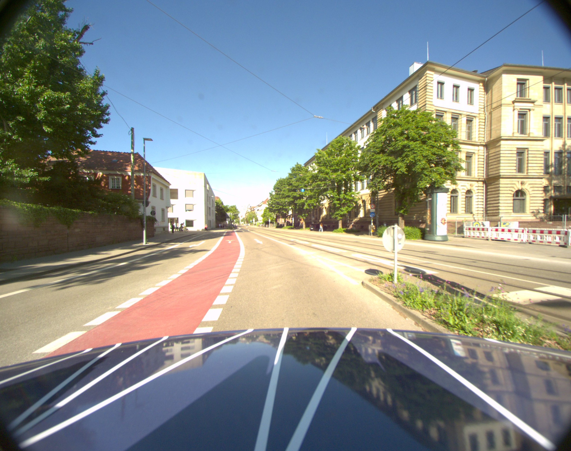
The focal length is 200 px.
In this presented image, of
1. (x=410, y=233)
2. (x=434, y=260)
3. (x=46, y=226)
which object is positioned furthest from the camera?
(x=410, y=233)

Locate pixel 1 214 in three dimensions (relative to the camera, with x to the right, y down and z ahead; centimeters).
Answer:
(-1181, -56, 831)

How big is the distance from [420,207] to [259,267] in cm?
2359

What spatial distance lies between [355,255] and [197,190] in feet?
148

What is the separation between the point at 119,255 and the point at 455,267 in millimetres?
16506

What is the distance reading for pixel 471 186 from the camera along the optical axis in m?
24.8

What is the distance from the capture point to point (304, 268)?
24.7 ft

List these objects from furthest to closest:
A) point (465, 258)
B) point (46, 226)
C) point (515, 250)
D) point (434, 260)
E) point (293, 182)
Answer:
point (293, 182), point (515, 250), point (46, 226), point (465, 258), point (434, 260)

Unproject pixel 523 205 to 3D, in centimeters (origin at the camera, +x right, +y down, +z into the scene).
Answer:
(2874, -274, 2431)

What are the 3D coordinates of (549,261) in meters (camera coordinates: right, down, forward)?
(11.53, 1.46, 8.81)

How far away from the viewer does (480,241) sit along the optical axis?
16653 mm

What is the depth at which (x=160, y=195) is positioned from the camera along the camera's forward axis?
2898 cm

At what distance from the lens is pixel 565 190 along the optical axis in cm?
2473

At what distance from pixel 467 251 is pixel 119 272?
17885 mm

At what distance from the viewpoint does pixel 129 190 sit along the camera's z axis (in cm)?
2383

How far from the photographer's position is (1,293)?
18.5ft

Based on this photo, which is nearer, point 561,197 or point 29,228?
point 29,228

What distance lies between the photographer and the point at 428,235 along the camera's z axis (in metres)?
16.9

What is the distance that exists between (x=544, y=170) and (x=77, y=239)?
47.6 m

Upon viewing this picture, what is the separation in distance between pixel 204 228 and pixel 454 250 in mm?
45929

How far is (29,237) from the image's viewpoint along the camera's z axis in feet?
30.7

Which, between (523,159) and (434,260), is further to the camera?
(523,159)

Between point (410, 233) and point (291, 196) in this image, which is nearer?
point (410, 233)
